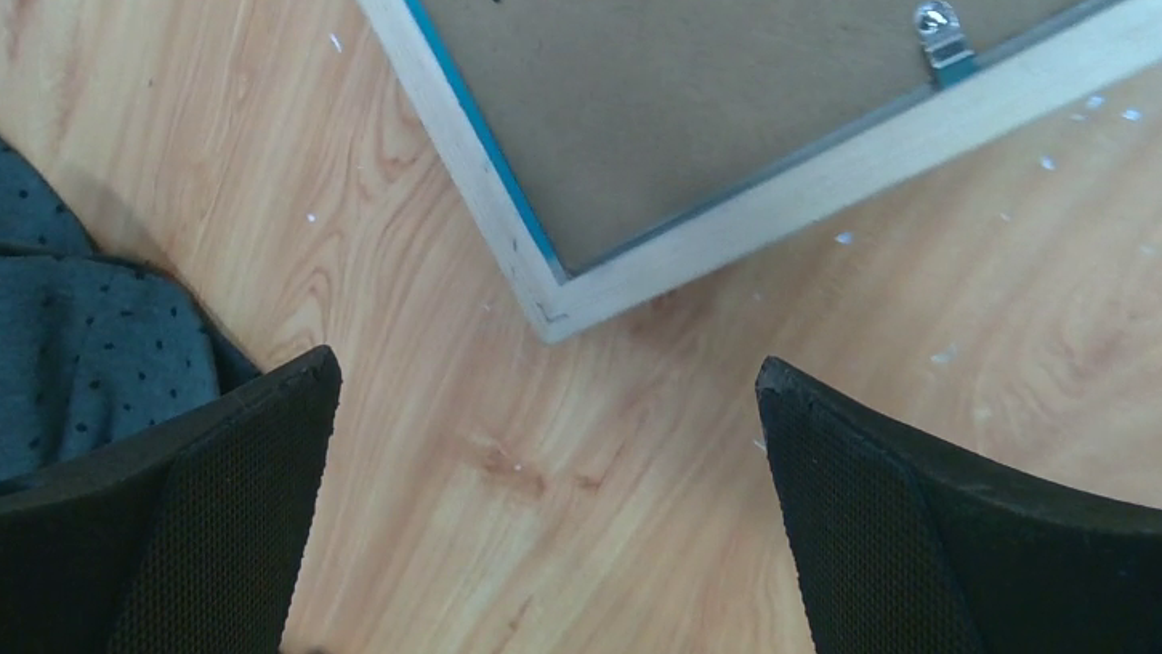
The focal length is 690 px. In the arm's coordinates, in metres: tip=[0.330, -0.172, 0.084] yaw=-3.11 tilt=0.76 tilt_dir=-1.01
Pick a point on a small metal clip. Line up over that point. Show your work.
Small metal clip: pixel (949, 55)
Spot straight below the gripper: (628, 307)
Gap right in the picture: about 0.071 m
Gap up in the picture: about 0.068 m
Picture right, in the arm's axes = (cos(yaw), sin(yaw)) = (cos(-3.11), sin(-3.11)) = (-1.000, -0.032)
Picture up, in the arm's axes = (-sin(yaw), cos(yaw)) = (0.032, -1.000)
Move = gap right * picture right + gap up * picture up = 0.071 * (-1.000, -0.032) + 0.068 * (0.032, -1.000) = (-0.069, -0.070) m
Goal = tip + move = (0.330, -0.172) + (-0.069, -0.070) = (0.261, -0.242) m
Distance to move = sqrt((-0.069)^2 + (-0.070)^2) = 0.098 m
Lined up before moving (within 0.02 m)? 0.098 >= 0.02, so no
